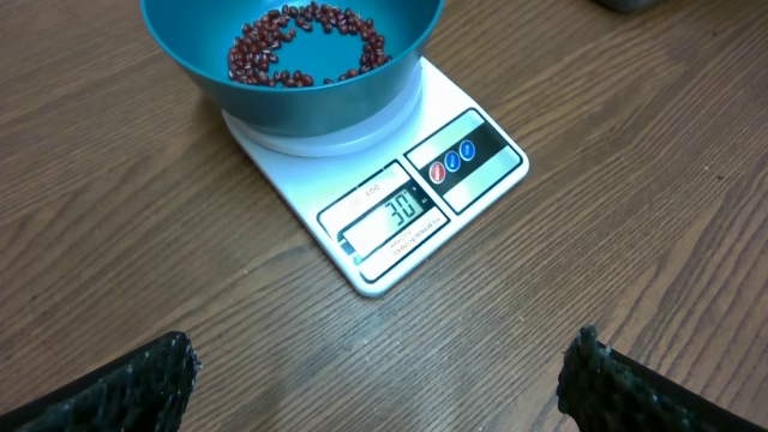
Operator: The bowl at (300, 102): how do the jaws need to move on all three axes to get there? Report lengths in inches. Use signs: + is left and up and forward.
Robot: [+1.6, +1.5, +4.9]
Operator: What about the scale at (481, 168), within 12in of the jaw tips? Answer yes or no.
Robot: Yes
